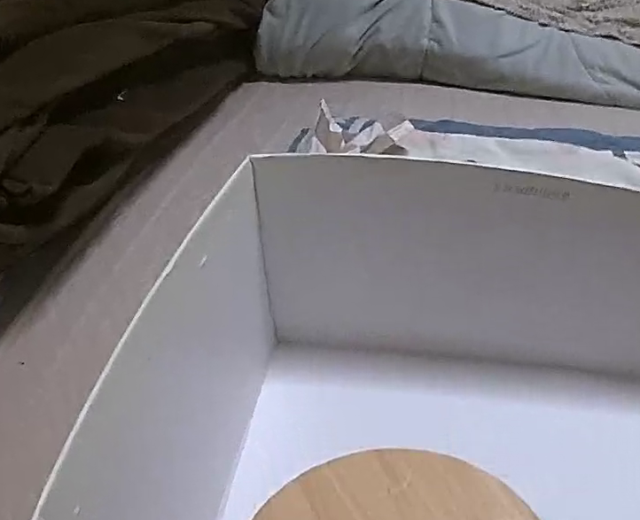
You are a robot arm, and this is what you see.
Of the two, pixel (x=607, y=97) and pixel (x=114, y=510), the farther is pixel (x=607, y=97).
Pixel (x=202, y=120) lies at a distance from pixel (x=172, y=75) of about 111 millimetres.
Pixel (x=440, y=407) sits 267 millimetres from the camera.
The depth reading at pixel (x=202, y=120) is 672 millimetres.
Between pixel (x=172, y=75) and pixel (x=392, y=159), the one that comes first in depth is pixel (x=392, y=159).
